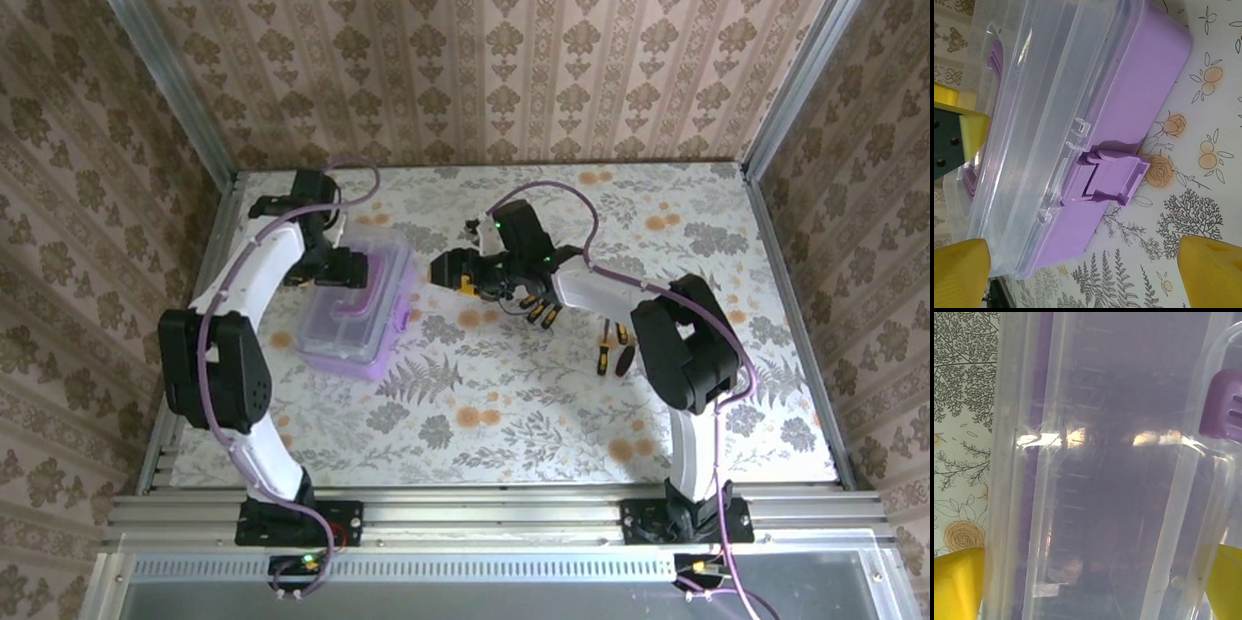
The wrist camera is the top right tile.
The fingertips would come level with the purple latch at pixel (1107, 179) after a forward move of 4.1 in.
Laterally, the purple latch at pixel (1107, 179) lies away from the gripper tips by 0.8 in to the right.
